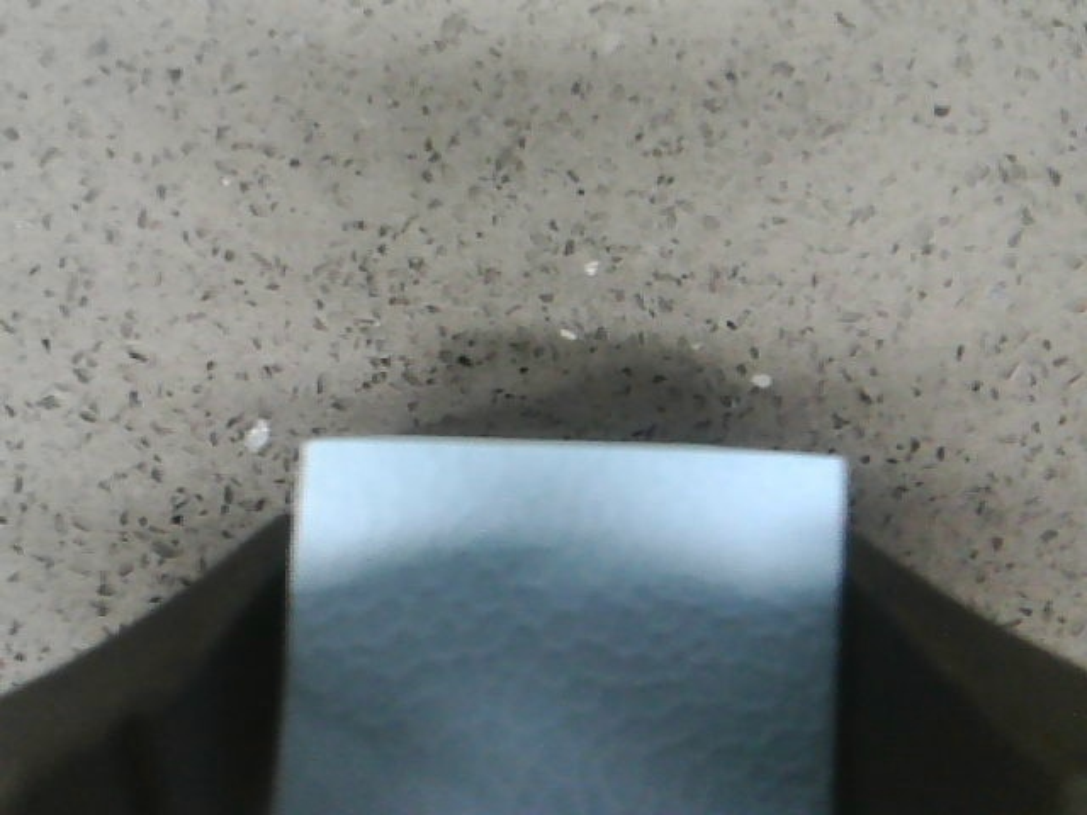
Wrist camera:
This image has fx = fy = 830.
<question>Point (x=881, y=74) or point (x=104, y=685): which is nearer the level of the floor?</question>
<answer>Point (x=881, y=74).</answer>
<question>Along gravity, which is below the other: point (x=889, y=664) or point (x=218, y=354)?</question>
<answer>Point (x=218, y=354).</answer>
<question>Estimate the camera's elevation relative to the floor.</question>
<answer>Roughly 0.153 m.</answer>
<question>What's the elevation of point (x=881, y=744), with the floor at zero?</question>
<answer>Roughly 0.068 m.</answer>
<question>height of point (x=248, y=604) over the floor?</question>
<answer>Roughly 0.068 m.</answer>
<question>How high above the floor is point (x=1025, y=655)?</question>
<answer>Roughly 0.077 m.</answer>
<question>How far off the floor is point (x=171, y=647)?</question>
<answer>Roughly 0.074 m.</answer>
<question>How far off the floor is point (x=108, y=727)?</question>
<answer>Roughly 0.087 m.</answer>
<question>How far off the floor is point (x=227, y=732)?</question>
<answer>Roughly 0.073 m.</answer>
